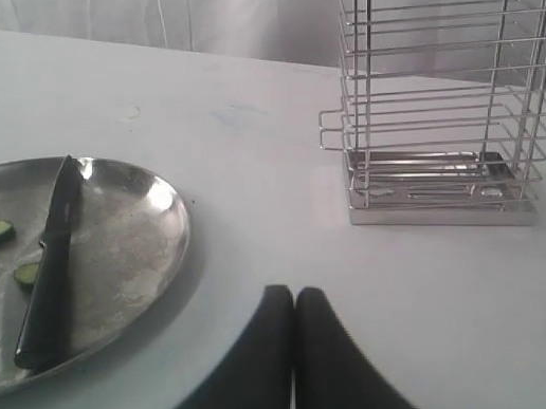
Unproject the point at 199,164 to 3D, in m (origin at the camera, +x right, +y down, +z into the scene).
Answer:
(-0.075, -0.041, 0.538)

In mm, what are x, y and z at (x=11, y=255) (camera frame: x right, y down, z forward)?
(-201, 39, 415)

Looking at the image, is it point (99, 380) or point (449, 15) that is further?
point (449, 15)

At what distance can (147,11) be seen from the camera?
35.59 inches

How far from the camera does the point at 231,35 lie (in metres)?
0.869

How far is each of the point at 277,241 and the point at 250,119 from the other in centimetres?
24.3

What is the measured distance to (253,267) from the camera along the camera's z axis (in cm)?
39.8

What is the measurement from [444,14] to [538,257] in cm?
48.1

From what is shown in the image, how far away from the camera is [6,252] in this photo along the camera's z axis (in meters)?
0.417

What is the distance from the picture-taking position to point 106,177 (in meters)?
0.494

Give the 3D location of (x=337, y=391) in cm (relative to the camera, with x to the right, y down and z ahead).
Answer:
(0.9, 2.7, 7.7)

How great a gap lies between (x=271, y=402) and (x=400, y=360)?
0.872 feet

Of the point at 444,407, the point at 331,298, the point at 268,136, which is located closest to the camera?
the point at 444,407

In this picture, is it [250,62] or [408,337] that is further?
[250,62]

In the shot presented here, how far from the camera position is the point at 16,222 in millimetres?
449

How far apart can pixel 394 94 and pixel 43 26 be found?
0.714m

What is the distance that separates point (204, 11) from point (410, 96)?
39.5cm

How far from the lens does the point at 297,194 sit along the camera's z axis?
1.580ft

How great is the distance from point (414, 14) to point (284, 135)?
33.5 centimetres

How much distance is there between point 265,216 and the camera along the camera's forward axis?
1.496 feet

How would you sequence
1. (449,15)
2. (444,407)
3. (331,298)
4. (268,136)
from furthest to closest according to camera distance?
(449,15) → (268,136) → (331,298) → (444,407)

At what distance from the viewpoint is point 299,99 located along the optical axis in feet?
2.209

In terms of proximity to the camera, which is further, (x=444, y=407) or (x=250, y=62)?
(x=250, y=62)
